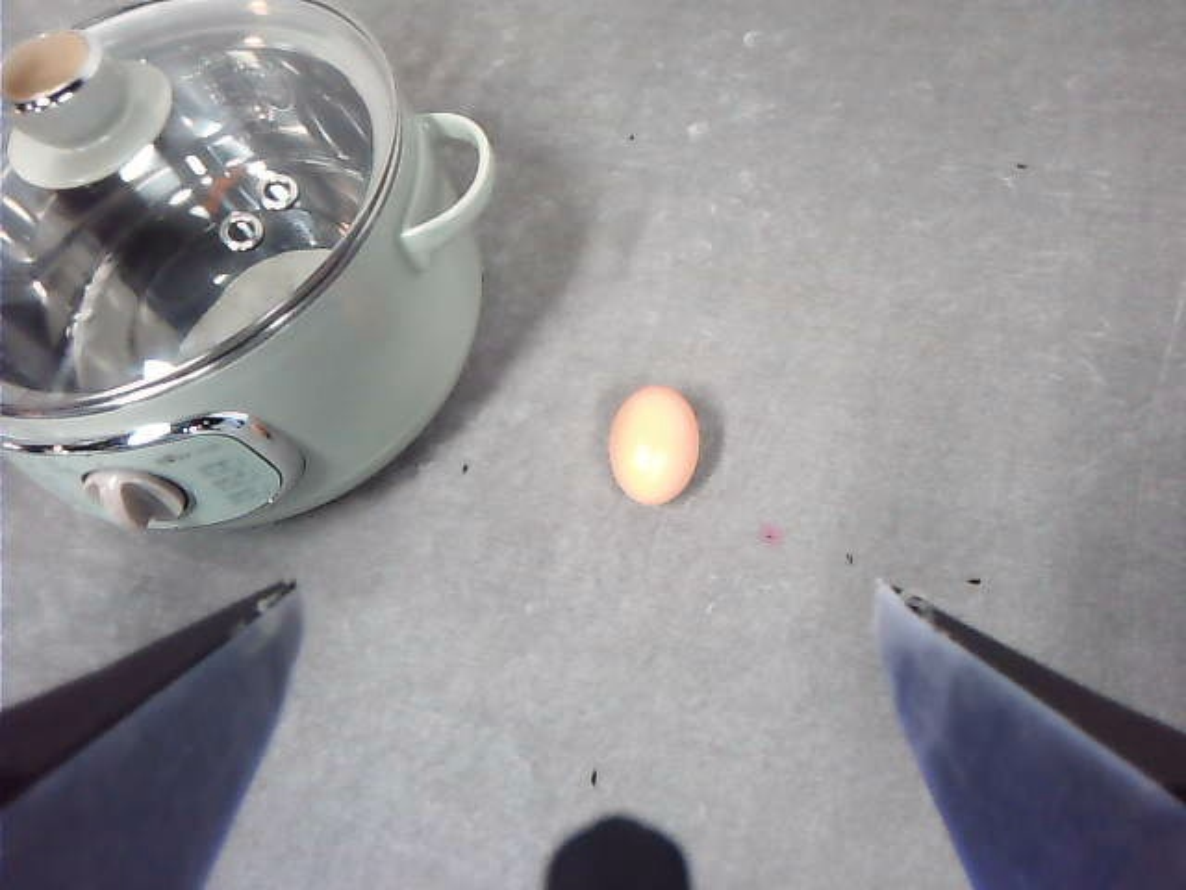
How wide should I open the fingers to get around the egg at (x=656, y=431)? Around 0.041 meters
